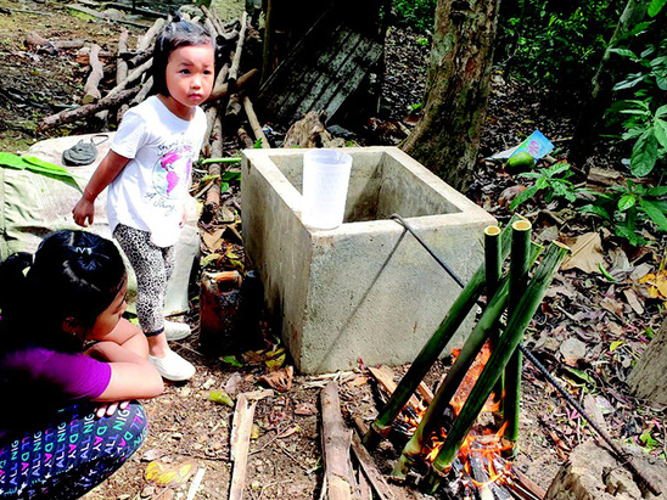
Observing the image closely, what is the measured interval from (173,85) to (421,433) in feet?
6.26

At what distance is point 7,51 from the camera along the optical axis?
808cm

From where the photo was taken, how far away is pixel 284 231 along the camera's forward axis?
3.25 metres

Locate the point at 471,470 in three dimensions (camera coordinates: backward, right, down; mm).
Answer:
(-2613, 638, 1017)

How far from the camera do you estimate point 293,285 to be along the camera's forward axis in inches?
124

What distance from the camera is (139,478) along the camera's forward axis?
2568 millimetres

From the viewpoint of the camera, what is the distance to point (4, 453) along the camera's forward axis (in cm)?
191

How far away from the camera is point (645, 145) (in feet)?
12.7

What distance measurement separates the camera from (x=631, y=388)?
342cm

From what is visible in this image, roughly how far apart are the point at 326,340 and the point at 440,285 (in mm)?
712

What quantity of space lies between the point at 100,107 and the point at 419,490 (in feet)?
18.1

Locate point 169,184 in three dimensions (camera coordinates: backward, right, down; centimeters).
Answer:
(-277, -80, -32)

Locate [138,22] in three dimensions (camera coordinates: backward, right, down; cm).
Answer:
(-1118, -383, -446)

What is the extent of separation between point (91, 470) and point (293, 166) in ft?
7.93

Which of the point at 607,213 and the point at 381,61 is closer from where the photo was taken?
the point at 607,213

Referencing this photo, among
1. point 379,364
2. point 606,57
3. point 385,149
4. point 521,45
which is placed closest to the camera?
point 379,364

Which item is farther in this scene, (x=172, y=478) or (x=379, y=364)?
(x=379, y=364)

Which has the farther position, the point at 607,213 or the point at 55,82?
the point at 55,82

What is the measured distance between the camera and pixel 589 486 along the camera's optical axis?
1903 millimetres

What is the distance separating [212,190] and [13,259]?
11.2 feet

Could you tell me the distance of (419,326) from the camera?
3.31 meters

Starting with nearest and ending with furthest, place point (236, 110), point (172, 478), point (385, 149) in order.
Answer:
point (172, 478)
point (385, 149)
point (236, 110)

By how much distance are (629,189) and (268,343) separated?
3.19m
